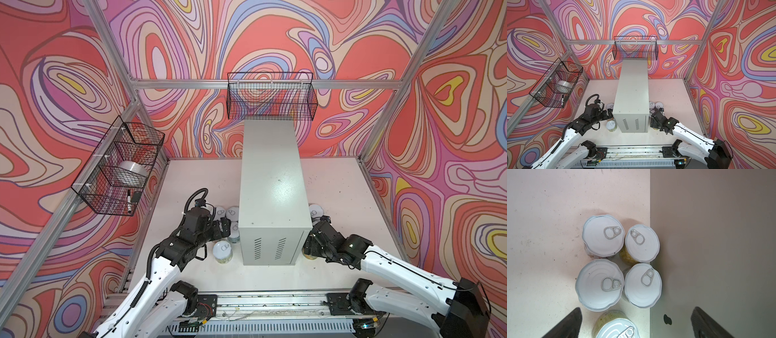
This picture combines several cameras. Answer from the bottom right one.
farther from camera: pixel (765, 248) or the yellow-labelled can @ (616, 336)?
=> the yellow-labelled can @ (616, 336)
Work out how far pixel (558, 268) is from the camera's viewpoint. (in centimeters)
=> 20.6 centimeters
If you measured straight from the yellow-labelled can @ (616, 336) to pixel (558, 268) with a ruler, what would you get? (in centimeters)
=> 15.5 centimeters
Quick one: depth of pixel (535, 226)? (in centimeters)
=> 20.3 centimeters
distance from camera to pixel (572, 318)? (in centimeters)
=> 8.2 centimeters
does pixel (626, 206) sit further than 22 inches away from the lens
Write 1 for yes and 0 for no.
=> 0
